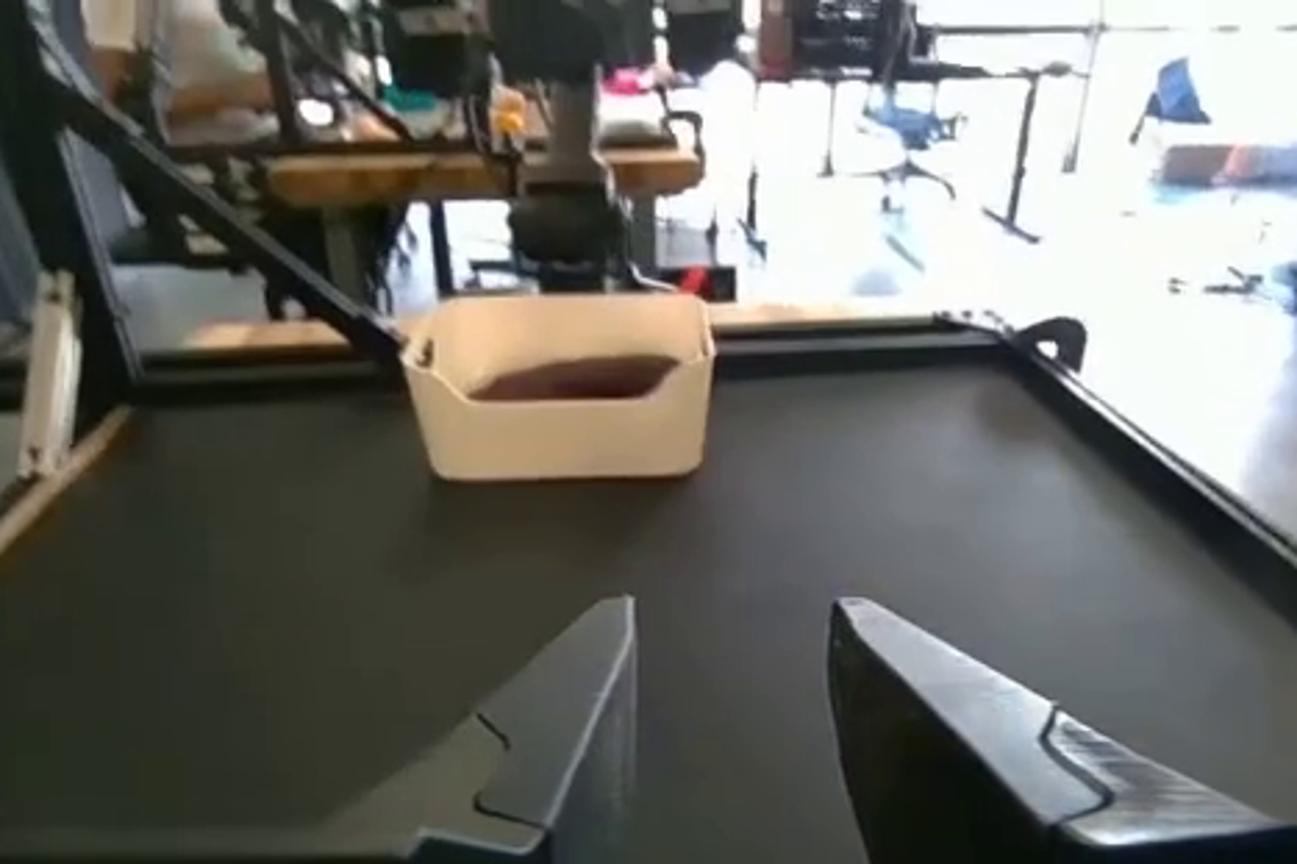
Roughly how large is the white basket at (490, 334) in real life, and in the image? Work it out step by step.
Physical size ≈ 19.0 cm
Edges: (409, 387), (709, 387)
Size in the image = 709 - 409 = 300 px
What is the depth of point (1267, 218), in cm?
435.2
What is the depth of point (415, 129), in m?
1.92
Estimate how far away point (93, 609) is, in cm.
49.0
